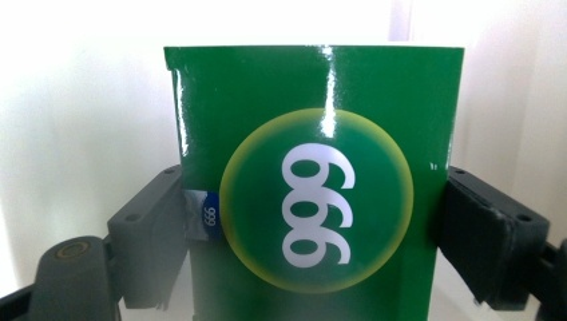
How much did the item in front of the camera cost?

Can't tell from the photo.

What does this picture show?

A glossy green box with a yellow-edged circle and large white digits sits between two black gripper fingers against a pale background.

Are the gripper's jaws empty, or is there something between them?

There is something between the jaws.

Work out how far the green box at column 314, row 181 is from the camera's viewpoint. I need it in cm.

7.6 centimetres from the camera.

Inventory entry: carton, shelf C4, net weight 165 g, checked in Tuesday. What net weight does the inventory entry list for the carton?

165 g

